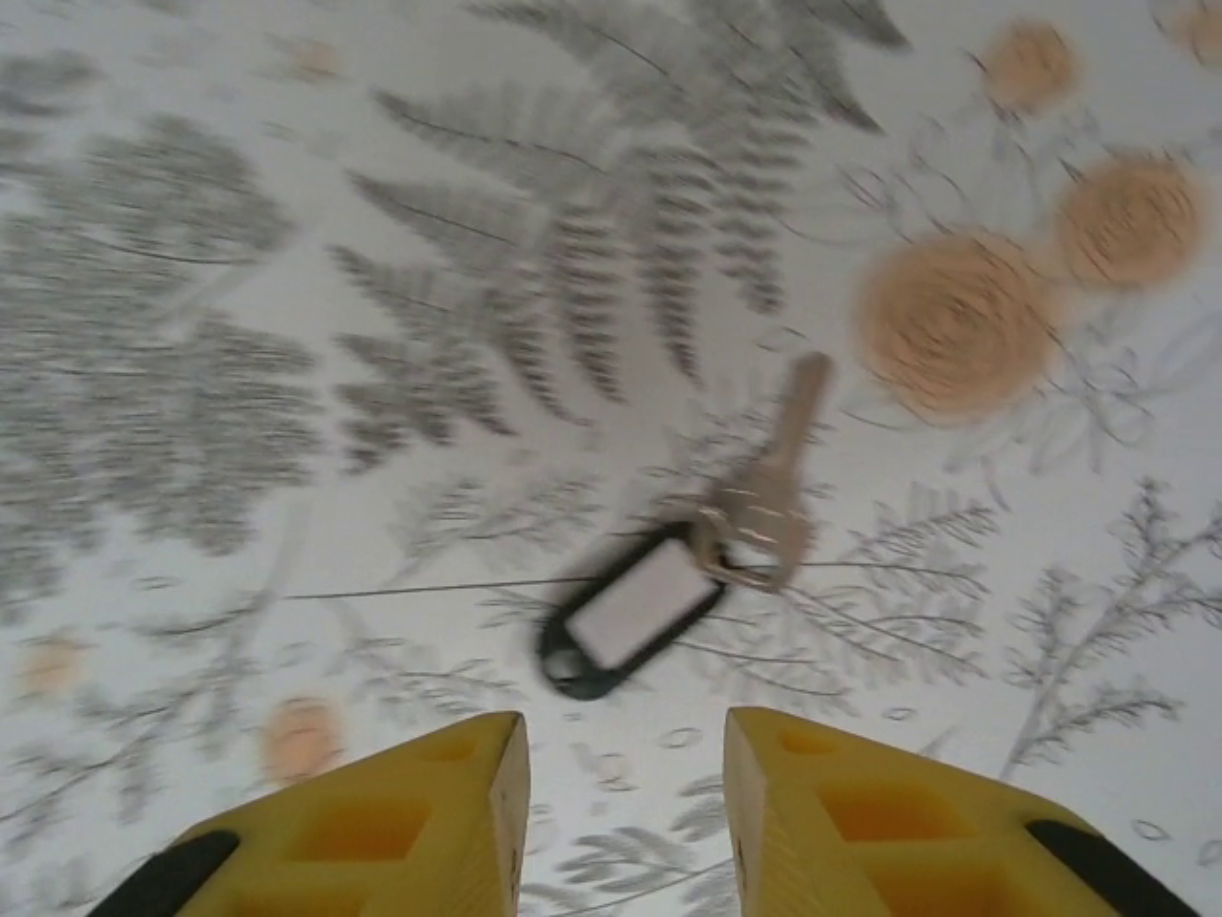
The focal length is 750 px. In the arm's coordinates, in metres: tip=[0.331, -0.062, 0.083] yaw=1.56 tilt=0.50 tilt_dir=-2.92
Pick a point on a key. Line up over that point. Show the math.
Key: pixel (753, 511)
Where the gripper would land: (661, 635)
Offset right in the picture ≈ 0.020 m
Offset up in the picture ≈ 0.027 m
Picture right, in the arm's axes = (cos(yaw), sin(yaw)) = (cos(1.56), sin(1.56)) = (0.011, 1.000)
Picture up, in the arm's axes = (-sin(yaw), cos(yaw)) = (-1.000, 0.011)
Move = offset right * picture right + offset up * picture up = 0.020 * (0.011, 1.000) + 0.027 * (-1.000, 0.011) = (-0.027, 0.020) m
Goal = tip + move = (0.331, -0.062) + (-0.027, 0.020) = (0.304, -0.042) m
Distance to move = sqrt((-0.027)^2 + 0.020^2) = 0.034 m
Already lined up (within 0.02 m)? 0.034 >= 0.02, so no
